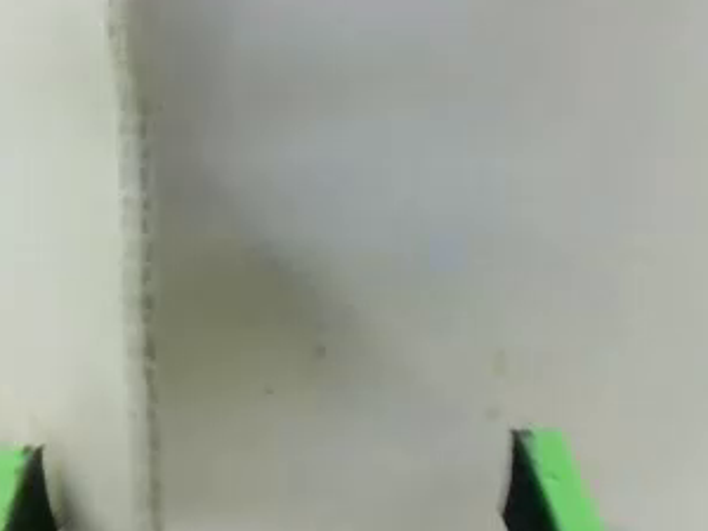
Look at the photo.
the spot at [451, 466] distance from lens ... 36 cm.
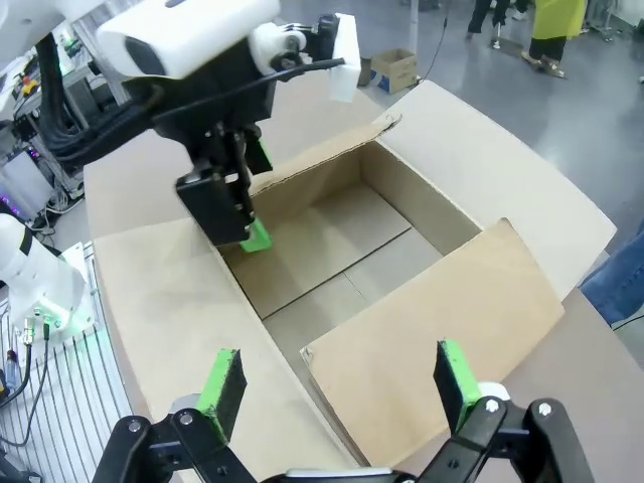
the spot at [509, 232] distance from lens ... 32 cm.
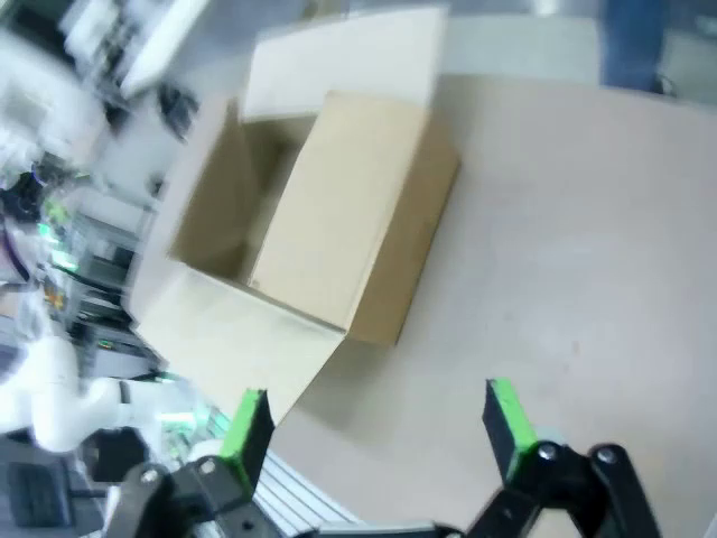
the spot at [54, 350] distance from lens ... 66 cm.
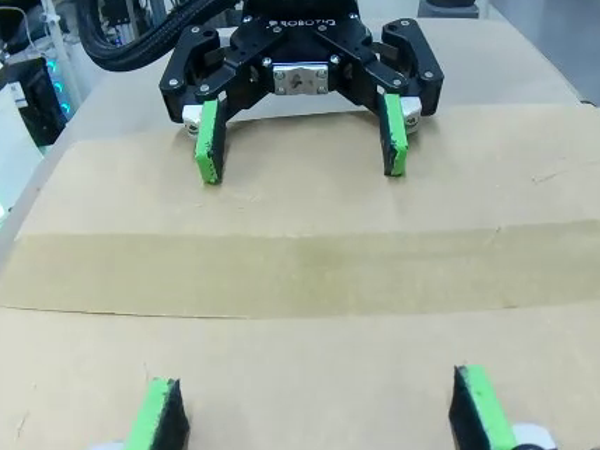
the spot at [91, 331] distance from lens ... 17 cm.
